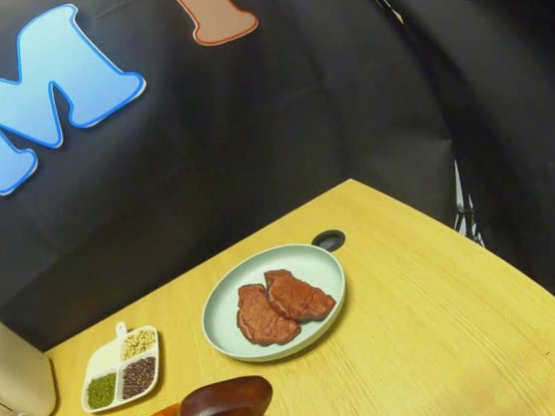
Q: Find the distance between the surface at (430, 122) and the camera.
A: 63.0 cm
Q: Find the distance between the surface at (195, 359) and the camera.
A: 37.2 cm
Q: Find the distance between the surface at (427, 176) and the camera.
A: 67.4 cm
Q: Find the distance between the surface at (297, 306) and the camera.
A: 35.4 cm
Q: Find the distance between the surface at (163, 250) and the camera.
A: 57.9 cm
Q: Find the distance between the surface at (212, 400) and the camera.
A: 7.3 cm
